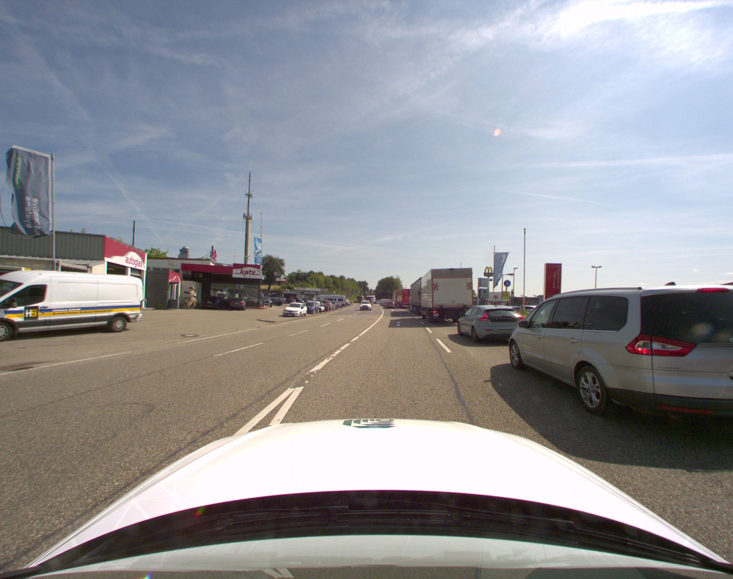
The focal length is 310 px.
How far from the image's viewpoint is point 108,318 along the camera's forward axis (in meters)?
13.3

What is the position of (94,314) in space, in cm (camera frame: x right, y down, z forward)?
(-1127, 104, 1285)

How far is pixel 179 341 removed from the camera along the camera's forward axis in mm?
13352

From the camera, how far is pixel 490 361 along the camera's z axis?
788cm

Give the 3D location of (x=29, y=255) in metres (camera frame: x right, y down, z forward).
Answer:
(-19.68, -1.96, 18.19)

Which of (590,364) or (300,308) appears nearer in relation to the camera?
(590,364)

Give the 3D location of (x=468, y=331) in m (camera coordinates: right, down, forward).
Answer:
(4.13, 1.69, 12.70)

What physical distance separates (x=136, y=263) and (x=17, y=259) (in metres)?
10.3

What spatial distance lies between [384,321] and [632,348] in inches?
847

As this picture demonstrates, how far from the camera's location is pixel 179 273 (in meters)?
36.9

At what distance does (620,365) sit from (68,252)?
26.0 meters

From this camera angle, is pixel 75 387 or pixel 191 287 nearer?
pixel 75 387

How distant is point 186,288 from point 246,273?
603 cm

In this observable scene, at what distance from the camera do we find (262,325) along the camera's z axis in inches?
861

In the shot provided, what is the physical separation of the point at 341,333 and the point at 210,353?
6959 millimetres

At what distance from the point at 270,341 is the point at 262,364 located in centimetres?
505

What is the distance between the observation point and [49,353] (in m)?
9.48

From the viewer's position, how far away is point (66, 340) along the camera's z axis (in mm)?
11423

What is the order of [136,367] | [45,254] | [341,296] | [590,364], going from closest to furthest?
[590,364] → [136,367] → [45,254] → [341,296]

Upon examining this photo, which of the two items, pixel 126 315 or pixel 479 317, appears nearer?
pixel 479 317

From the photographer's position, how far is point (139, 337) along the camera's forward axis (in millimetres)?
13125

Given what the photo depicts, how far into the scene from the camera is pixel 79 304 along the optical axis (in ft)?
40.4

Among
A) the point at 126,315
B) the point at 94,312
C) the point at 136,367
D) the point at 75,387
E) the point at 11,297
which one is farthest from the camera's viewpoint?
the point at 126,315
